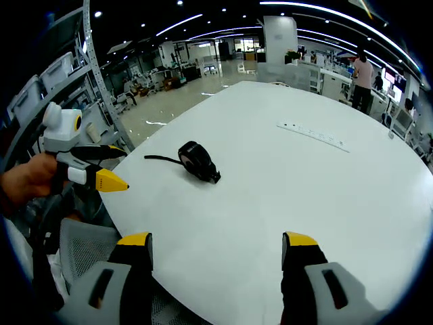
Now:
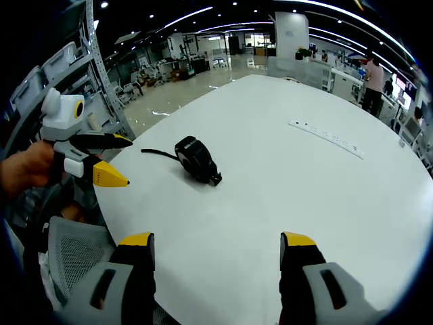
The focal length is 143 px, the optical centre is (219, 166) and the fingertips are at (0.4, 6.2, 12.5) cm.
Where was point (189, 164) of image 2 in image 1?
[191, 165]
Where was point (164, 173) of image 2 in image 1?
[167, 176]
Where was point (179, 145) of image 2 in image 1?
[182, 149]
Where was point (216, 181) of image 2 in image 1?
[216, 179]
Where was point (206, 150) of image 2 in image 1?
[206, 153]
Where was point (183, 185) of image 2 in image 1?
[186, 185]
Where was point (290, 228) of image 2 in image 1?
[290, 226]
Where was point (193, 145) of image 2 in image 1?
[194, 148]
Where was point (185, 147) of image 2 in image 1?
[187, 151]
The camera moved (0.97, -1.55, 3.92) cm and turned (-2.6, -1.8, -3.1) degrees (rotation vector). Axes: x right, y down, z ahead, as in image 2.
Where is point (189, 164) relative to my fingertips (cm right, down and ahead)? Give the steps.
In image 1: (191, 165)
Lens distortion: small
Without the rotation = (191, 165) rotated by (2.6, 1.8, 3.1) degrees = (196, 157)
Shift in x = 196 - 189 = 7 px, too small to triangulate
Depth by eye ≈ 29.4 cm
Right of the camera = (x - centre x) × depth / focal length = (189 - 219) × 29.4 / 143 = -6.2 cm
Down from the camera = (y - centre y) × depth / focal length = (164 - 166) × 29.4 / 143 = -0.4 cm
From the fingertips = (right, down, depth) - fingertips = (-6.2, -0.4, 29.4) - (0.4, 6.2, 12.5) = (-6.6, -6.6, 16.9) cm
If I closed now, would that point be between the fingertips? no
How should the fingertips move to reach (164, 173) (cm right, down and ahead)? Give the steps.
In image 1: (167, 176)
Lens distortion: small
Without the rotation = (167, 176) rotated by (2.6, 1.8, 3.1) degrees = (172, 167)
Shift in x = 172 - 164 = 8 px, too small to triangulate
Depth by eye ≈ 34.7 cm
Right of the camera ≈ -14.2 cm
Down from the camera ≈ 1.8 cm
From the fingertips = (right, down, depth) - fingertips = (-14.2, 1.8, 34.7) - (0.4, 6.2, 12.5) = (-14.6, -4.4, 22.2) cm
If I closed now, would that point be between the fingertips? no
